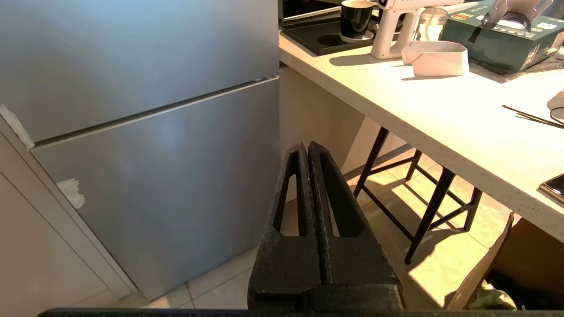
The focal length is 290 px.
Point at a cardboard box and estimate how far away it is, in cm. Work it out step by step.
Position in the image: (510, 46)
Endpoints: (496, 70), (506, 20)
Span in the image = √((506 - 496)² + (70 - 20)²) = 51 px
True span ≈ 12.3 cm
Depth = focal length × true span / span in the image = 290 × 12.3 / 51 = 69.9 cm
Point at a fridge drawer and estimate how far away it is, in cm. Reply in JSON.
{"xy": [106, 60], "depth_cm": 58.7}
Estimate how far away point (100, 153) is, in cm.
69.1
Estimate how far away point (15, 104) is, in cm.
55.1
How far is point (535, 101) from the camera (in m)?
0.610
